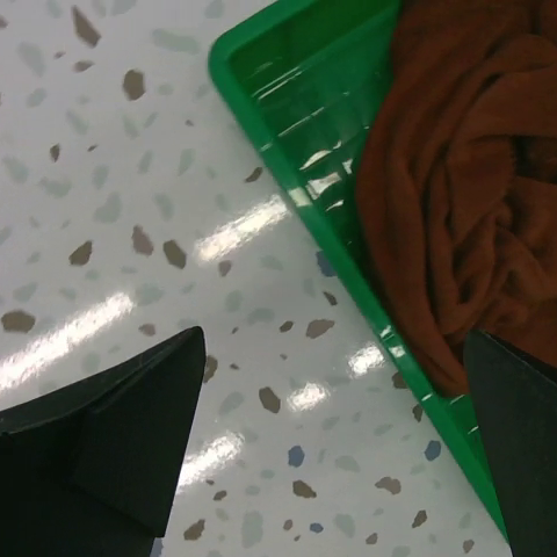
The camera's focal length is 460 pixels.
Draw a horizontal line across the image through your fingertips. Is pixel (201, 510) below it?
Yes

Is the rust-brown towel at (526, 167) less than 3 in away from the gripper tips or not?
No

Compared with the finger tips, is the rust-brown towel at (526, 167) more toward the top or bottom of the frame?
Top

